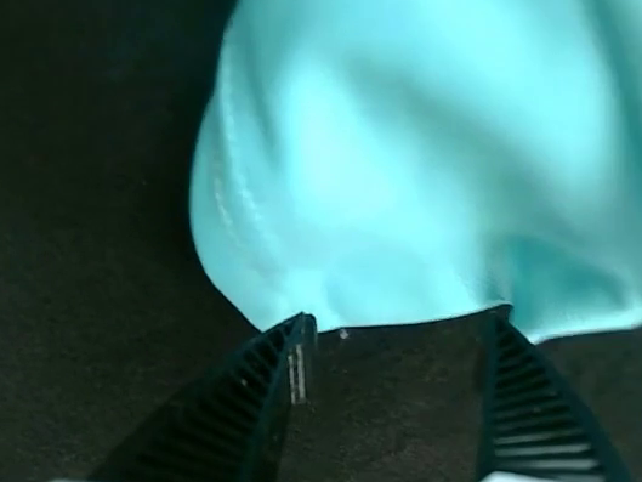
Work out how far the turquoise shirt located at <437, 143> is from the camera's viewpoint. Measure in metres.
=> It's 0.126 metres away.
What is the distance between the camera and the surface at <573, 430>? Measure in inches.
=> Approximately 3.5 inches.
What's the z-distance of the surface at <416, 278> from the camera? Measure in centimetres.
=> 14.3 centimetres, roughly.
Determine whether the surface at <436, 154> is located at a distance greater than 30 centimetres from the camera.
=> No.
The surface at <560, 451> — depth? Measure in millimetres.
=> Depth: 86 millimetres.
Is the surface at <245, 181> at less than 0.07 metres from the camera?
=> No.
